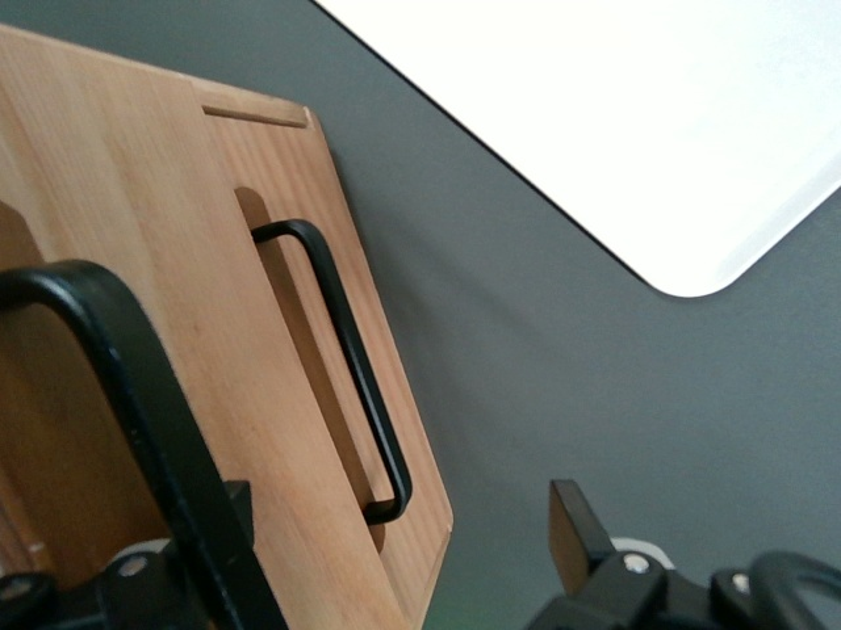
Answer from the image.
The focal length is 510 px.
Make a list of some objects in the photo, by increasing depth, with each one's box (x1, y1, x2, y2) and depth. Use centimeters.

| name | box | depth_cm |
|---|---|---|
| wooden drawer cabinet | [0, 28, 452, 630] | 19.2 |
| white tray | [319, 0, 841, 297] | 30.3 |

